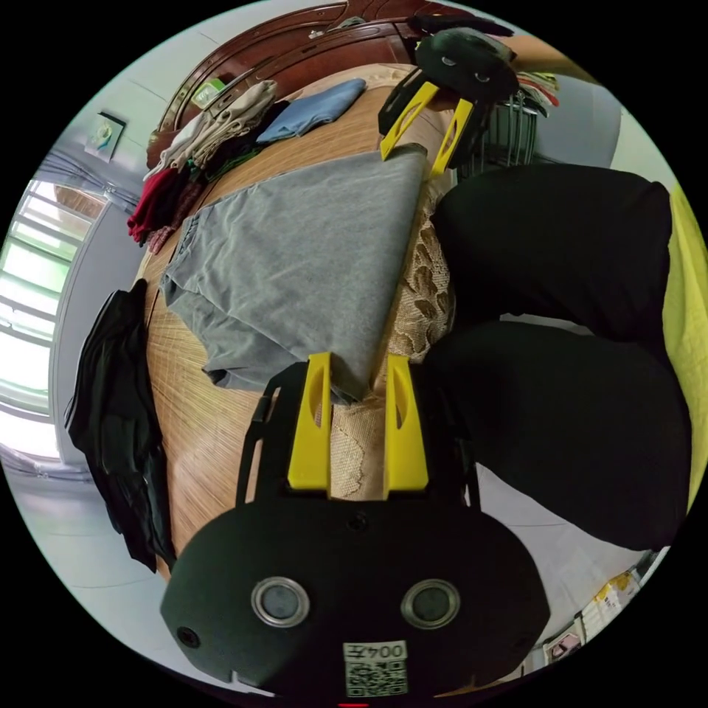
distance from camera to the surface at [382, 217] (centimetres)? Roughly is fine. around 19 cm
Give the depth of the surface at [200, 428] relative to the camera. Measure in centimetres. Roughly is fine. around 27 cm
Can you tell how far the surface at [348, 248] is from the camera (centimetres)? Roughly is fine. around 20 cm
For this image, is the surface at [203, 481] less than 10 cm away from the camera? no
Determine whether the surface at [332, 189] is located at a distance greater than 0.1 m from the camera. yes
